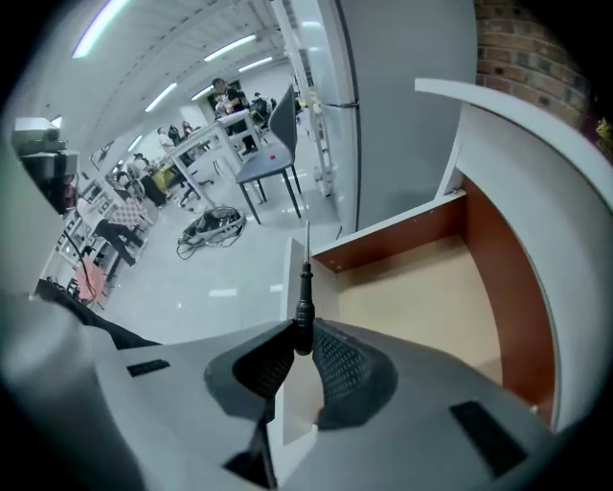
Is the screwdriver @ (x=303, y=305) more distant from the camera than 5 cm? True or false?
True.
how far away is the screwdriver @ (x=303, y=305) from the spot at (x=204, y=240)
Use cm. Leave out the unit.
137.2
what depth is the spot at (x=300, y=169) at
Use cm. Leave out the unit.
154.6
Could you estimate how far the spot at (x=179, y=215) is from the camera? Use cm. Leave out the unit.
177.4
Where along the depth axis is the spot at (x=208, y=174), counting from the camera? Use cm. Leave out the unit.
247.8
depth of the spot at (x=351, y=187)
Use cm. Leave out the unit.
53.8
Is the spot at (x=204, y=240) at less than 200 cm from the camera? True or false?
True.
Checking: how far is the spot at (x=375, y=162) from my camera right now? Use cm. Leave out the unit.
45.1
